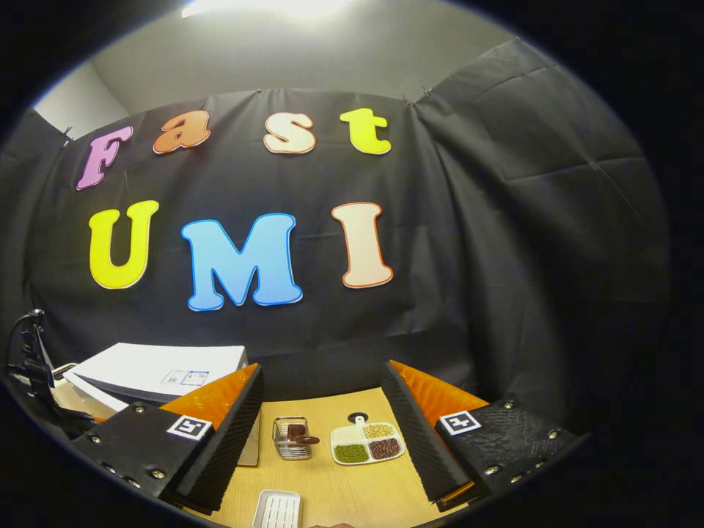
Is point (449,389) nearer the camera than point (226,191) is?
yes
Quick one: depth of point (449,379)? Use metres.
0.685 m
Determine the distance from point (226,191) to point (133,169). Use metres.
0.399 m
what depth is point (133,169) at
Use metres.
0.471 m
